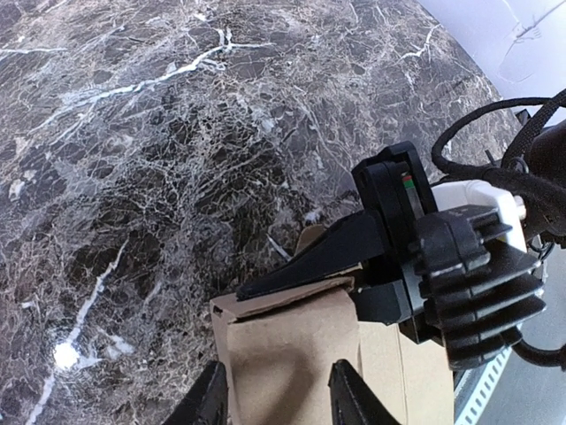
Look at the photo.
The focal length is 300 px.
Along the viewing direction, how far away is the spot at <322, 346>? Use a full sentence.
The spot at <322, 346> sits 106 mm from the camera.
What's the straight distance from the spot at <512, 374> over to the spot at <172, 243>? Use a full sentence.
The 3D distance between the spot at <512, 374> and the spot at <172, 243> comes to 404 mm.
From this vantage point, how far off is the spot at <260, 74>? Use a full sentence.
The distance from the camera to the spot at <260, 74> comes out to 248 mm.
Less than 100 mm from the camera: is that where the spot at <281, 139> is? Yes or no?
No
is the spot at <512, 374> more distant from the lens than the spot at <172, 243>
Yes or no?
Yes
